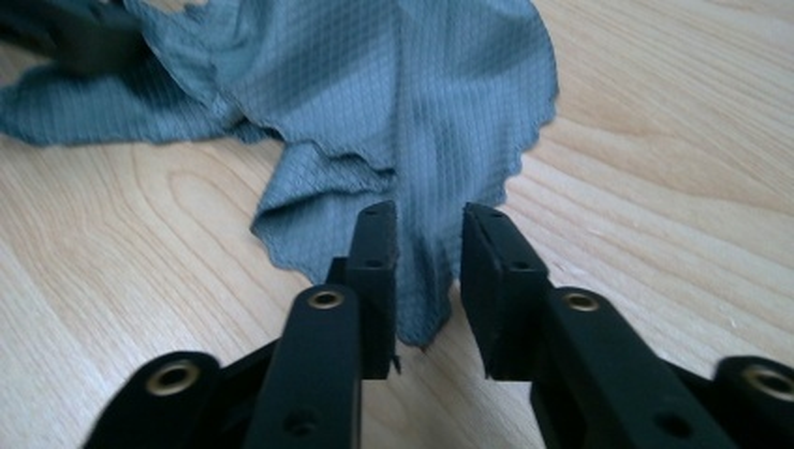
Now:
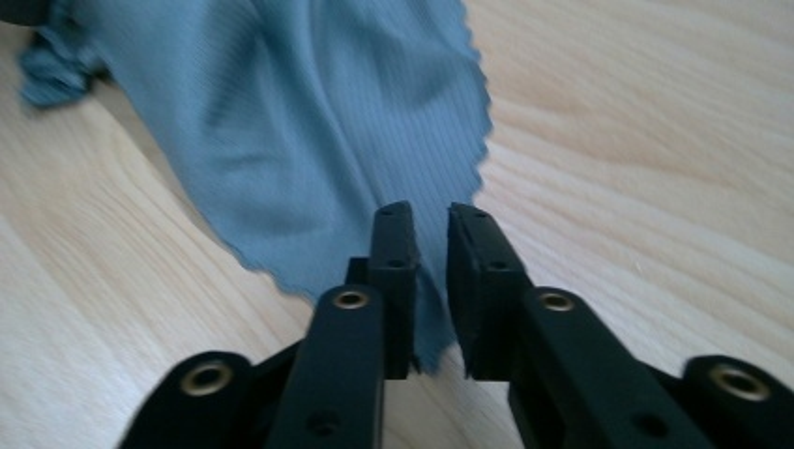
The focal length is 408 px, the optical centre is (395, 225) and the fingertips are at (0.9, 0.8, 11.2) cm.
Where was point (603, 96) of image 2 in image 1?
[678, 117]
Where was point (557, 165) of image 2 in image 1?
[630, 198]
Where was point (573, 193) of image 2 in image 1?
[651, 232]
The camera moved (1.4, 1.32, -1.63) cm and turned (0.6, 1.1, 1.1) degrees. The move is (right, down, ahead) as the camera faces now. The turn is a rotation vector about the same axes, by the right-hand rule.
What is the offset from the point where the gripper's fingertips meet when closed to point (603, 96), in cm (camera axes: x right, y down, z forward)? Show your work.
In image 1: (678, 117)
Lens distortion: small
Without the rotation = (678, 117) rotated by (-0.6, -1.1, -1.1) degrees = (664, 118)
Shift in x = 664 - 603 = 61 px
Pixels from centre = 664 - 395 = 269 px
Depth = (focal length * move right - pixels from centre * move ahead) / shift = (408 * 1.4 - 269 * (-1.63)) / 61 = (571.2 - (-438.47)) / 61 = 1009.67 / 61 = 16.6 cm
Right of the camera = (x - centre x) * depth / focal length = (603 - 395) * 16.6 / 408 = 8.5 cm
Down from the camera = (y - centre y) * depth / focal length = (96 - 225) * 16.6 / 408 = -5.2 cm
From the fingertips = (right, down, depth) - fingertips = (8.5, -5.2, 16.6) - (0.9, 0.8, 11.2) = (7.6, -6.0, 5.4) cm
Between the fingers? no
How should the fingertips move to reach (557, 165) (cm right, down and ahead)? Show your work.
In image 1: (630, 198)
Lens distortion: small
Without the rotation = (630, 198) rotated by (-0.6, -1.1, -1.1) degrees = (619, 198)
Shift in x = 619 - 557 = 62 px
Pixels from centre = 619 - 395 = 224 px
Depth = (focal length * move right - pixels from centre * move ahead) / shift = (408 * 1.4 - 224 * (-1.63)) / 62 = (571.2 - (-365.12)) / 62 = 936.32 / 62 = 15.1 cm
Right of the camera = (x - centre x) * depth / focal length = (557 - 395) * 15.1 / 408 = 6.0 cm
Down from the camera = (y - centre y) * depth / focal length = (165 - 225) * 15.1 / 408 = -2.2 cm
From the fingertips = (right, down, depth) - fingertips = (6.0, -2.2, 15.1) - (0.9, 0.8, 11.2) = (5.1, -3.0, 3.9) cm
Between the fingers? no
